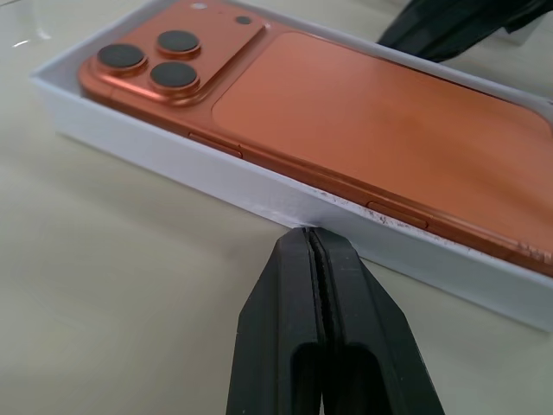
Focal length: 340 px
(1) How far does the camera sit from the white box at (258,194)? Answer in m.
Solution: approx. 0.097 meters
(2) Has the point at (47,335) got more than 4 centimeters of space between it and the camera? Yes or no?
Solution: yes
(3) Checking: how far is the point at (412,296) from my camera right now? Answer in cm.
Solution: approx. 9.3 centimeters
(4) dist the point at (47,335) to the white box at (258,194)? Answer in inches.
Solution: approx. 2.5 inches
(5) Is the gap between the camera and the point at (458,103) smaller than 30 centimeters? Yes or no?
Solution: yes
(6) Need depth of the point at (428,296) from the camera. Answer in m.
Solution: approx. 0.094 meters
